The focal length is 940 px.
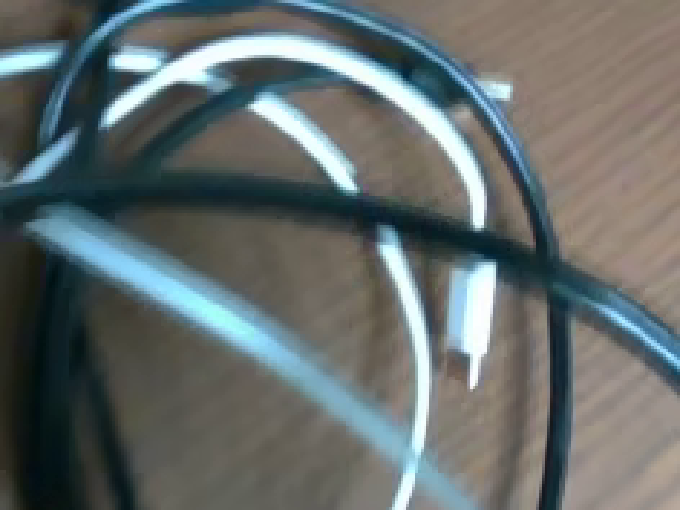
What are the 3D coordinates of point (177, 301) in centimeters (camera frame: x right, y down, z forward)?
(-3.1, 0.9, 17.8)

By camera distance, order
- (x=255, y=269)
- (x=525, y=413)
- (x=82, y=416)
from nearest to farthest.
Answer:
1. (x=82, y=416)
2. (x=255, y=269)
3. (x=525, y=413)

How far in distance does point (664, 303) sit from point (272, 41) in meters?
0.11

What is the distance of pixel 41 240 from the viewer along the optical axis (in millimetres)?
169

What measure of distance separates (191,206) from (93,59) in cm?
3.4

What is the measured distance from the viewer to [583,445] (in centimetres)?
21.2

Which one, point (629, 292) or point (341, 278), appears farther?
point (629, 292)

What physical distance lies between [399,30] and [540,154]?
4.6 cm

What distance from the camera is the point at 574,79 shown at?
0.772 feet

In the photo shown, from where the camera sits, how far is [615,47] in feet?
0.80

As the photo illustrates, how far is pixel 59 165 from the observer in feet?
0.57

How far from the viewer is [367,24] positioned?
206 millimetres

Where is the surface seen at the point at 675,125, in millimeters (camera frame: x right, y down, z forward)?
(85, -33, 247)

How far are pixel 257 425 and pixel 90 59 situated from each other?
7.8 centimetres

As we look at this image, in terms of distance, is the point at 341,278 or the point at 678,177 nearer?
the point at 341,278

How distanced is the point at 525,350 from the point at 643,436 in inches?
1.42

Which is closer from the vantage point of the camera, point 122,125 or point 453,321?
point 122,125

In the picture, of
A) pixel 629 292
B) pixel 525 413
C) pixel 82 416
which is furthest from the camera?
pixel 629 292

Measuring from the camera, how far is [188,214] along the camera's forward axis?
18.3 centimetres

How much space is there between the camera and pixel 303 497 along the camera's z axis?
180 millimetres

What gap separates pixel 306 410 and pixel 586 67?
11.6 centimetres

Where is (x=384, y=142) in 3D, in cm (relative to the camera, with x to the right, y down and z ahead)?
(0.9, -2.5, 20.7)

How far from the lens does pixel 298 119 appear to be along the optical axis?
197mm
